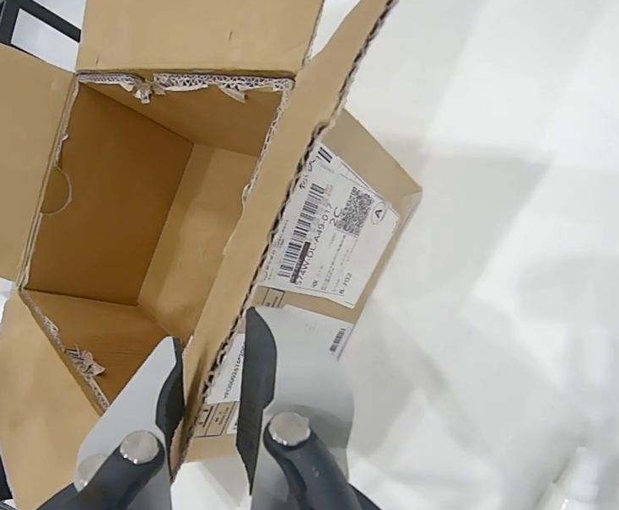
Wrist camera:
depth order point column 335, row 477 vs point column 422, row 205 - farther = Point column 422, row 205.
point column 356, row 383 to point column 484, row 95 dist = 23.4cm.
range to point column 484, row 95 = 33.3cm.
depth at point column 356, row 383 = 33.3cm.
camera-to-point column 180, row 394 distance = 10.1cm.
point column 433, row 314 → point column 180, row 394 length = 24.5cm.
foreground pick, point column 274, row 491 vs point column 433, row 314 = Point column 274, row 491.
